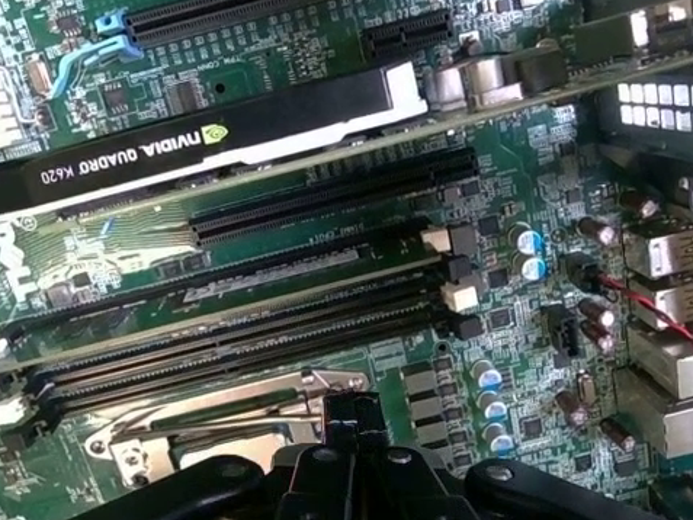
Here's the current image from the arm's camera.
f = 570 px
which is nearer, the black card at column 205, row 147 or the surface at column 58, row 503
the black card at column 205, row 147
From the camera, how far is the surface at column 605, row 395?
roughly 21.4 centimetres
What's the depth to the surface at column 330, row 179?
roughly 17.8 centimetres
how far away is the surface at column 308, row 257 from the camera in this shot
roughly 17.9 centimetres
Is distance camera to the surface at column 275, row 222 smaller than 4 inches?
no
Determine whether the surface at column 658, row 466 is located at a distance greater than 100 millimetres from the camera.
yes
